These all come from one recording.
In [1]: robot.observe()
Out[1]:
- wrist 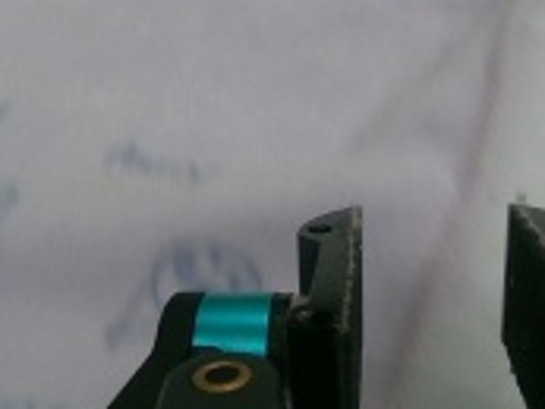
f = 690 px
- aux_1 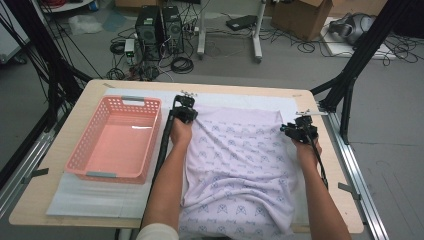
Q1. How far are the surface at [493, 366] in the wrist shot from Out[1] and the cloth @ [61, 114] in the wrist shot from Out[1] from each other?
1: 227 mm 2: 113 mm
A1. 2

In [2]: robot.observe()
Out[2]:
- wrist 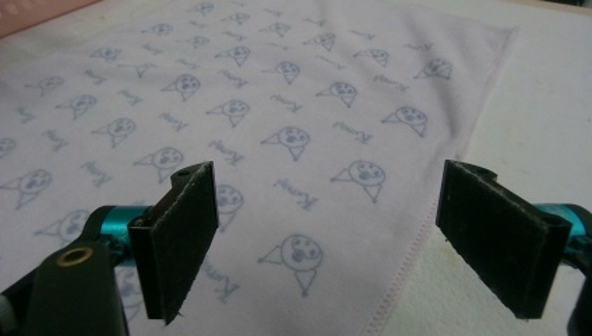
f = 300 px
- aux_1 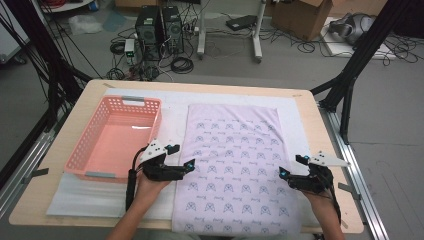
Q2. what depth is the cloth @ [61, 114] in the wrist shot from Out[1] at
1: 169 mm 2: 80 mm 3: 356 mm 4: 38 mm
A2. 1

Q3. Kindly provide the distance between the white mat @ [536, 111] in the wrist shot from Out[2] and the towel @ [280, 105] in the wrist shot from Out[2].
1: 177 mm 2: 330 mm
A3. 1

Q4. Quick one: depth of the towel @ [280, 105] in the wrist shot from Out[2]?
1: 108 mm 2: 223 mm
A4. 2

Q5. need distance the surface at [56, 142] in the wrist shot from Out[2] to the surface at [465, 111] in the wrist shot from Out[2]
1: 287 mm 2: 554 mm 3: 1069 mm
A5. 1

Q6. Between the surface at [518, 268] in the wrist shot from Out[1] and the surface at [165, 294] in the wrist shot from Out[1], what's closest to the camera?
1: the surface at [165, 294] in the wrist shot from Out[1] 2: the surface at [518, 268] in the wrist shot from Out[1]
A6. 2

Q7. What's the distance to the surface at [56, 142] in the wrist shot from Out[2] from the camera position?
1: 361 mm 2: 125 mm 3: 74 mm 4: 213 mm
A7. 4

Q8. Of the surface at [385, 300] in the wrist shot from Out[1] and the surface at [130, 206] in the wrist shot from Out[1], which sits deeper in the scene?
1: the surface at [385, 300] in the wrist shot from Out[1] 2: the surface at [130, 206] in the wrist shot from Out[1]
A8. 2

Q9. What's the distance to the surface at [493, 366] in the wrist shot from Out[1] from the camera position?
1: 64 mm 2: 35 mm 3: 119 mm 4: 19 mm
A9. 3

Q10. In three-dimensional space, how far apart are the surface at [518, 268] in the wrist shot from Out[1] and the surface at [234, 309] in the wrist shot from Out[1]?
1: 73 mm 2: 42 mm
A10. 2

